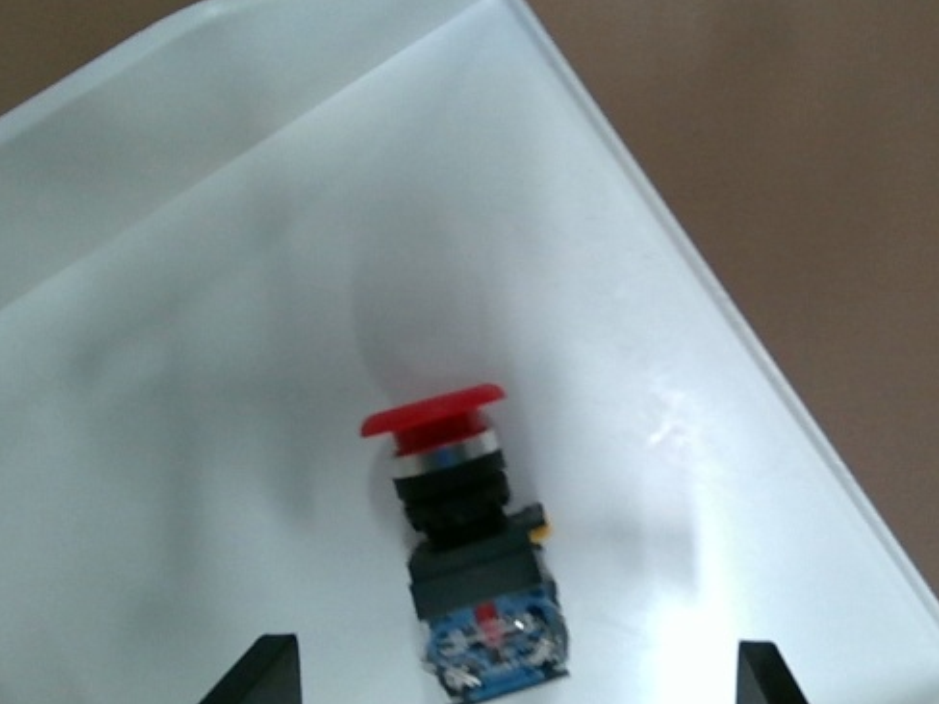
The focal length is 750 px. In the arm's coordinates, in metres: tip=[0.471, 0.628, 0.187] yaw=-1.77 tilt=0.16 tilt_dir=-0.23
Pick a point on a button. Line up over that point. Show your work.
Button: at (466, 539)
Where the gripper would land: (532, 614)
Gap right in the image: about -0.017 m
Gap up in the image: about 0.021 m
Image right, in the arm's axes = (cos(yaw), sin(yaw)) = (cos(-1.77), sin(-1.77)) = (-0.198, -0.980)
Image up, in the arm's axes = (-sin(yaw), cos(yaw)) = (0.980, -0.198)
Move = gap right * image right + gap up * image up = -0.017 * (-0.198, -0.980) + 0.021 * (0.980, -0.198) = (0.024, 0.013) m
New position = tip + move = (0.471, 0.628) + (0.024, 0.013) = (0.495, 0.641) m
Distance to move = sqrt(0.024^2 + 0.013^2) = 0.027 m
Lined up already (within 0.02 m)? 0.027 >= 0.02, so no
